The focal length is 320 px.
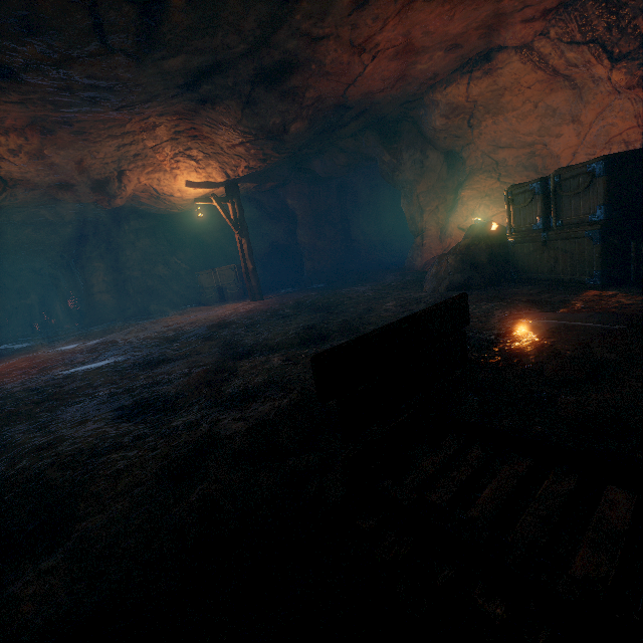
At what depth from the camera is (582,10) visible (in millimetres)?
5918

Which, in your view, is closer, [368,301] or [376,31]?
[376,31]

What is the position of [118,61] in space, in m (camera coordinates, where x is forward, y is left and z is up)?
(4.93, 3.12, 3.98)

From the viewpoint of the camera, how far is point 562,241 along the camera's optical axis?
5.17 metres

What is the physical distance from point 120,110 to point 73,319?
1876cm

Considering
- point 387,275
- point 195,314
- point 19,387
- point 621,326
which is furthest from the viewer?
point 387,275

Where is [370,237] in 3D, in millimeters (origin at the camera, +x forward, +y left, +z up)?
(18953, -2873, 4946)

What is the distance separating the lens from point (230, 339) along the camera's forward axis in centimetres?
625

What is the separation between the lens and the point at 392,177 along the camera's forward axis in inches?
471

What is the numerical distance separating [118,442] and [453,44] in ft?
31.3

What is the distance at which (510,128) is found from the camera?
872cm

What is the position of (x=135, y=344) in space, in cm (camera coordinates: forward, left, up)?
(782, 454, -55)

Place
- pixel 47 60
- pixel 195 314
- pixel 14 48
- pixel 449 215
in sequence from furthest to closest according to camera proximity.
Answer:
1. pixel 195 314
2. pixel 449 215
3. pixel 47 60
4. pixel 14 48

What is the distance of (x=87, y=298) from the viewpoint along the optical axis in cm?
1677

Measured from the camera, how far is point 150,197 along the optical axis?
1305 centimetres

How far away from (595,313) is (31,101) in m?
9.30

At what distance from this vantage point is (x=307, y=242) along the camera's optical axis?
52.3 ft

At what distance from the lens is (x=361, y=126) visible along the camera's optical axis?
1045cm

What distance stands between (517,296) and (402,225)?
675 inches

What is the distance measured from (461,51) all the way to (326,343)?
7.83 meters

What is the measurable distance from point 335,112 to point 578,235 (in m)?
7.13

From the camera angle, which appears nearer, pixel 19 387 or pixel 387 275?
pixel 19 387

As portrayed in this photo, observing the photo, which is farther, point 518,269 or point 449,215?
point 449,215
